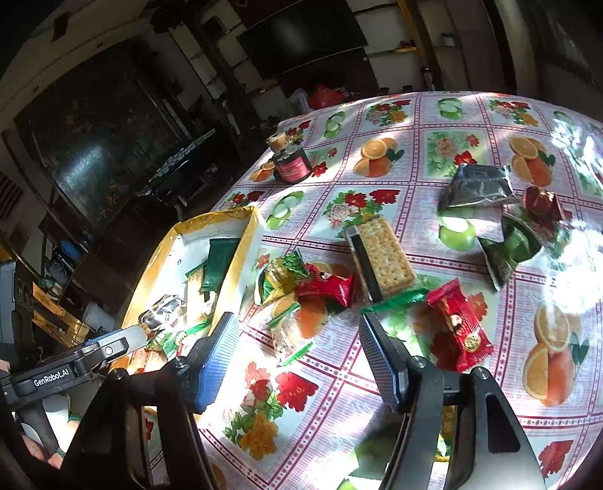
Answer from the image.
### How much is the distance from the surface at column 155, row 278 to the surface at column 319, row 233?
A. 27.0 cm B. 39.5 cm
A.

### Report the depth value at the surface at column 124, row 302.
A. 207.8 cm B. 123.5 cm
A.

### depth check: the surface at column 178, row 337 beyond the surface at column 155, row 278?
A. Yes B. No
B.

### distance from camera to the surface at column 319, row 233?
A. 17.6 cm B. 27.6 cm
B.

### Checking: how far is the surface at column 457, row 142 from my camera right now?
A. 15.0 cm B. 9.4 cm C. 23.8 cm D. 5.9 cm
C.

